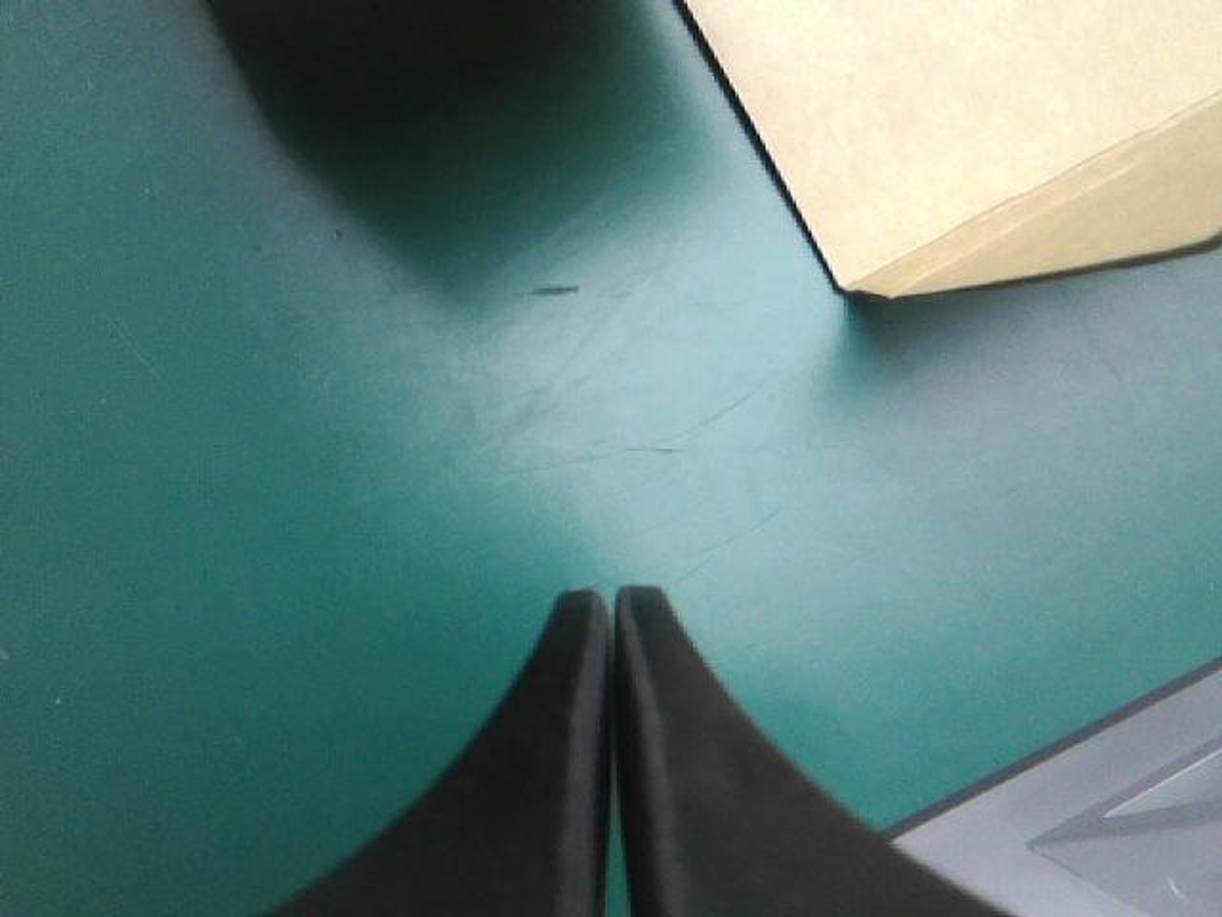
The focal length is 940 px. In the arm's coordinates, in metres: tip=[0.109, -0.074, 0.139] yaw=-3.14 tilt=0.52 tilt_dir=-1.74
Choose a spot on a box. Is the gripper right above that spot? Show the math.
Box: pixel (955, 136)
Going straight down, the gripper lands at: (576, 619)
Offset right in the picture ≈ 0.089 m
Offset up in the picture ≈ 0.106 m
Picture right, in the arm's axes = (cos(yaw), sin(yaw)) = (cos(-3.14), sin(-3.14)) = (-1.000, -0.002)
Picture up, in the arm's axes = (-sin(yaw), cos(yaw)) = (0.002, -1.000)
Move = offset right * picture right + offset up * picture up = 0.089 * (-1.000, -0.002) + 0.106 * (0.002, -1.000) = (-0.089, -0.106) m
Goal = tip + move = (0.109, -0.074) + (-0.089, -0.106) = (0.020, -0.180) m
Length of the move = sqrt((-0.089)^2 + (-0.106)^2) = 0.138 m
Lined up (within 0.02 m)? 0.138 >= 0.02, so no
